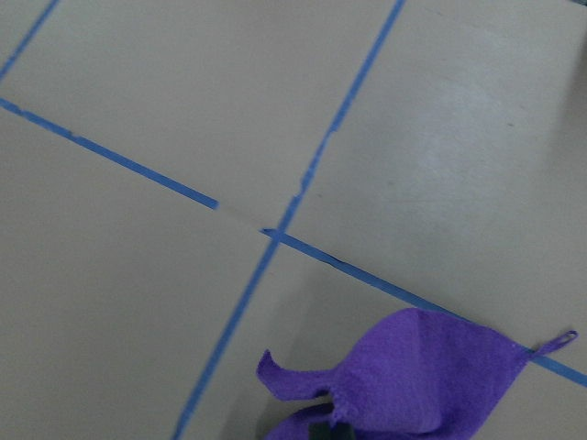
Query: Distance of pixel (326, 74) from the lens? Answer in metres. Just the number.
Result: 0.487
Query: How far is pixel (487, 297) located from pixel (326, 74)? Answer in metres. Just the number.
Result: 0.294
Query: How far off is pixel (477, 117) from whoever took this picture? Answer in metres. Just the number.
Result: 0.458
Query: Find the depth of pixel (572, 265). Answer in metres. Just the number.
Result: 0.407
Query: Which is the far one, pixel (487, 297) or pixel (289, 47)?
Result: pixel (289, 47)
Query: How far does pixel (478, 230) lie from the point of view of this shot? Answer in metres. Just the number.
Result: 0.422
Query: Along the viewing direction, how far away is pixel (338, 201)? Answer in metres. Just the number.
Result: 0.441
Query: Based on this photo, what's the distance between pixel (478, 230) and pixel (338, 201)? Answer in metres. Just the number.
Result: 0.141
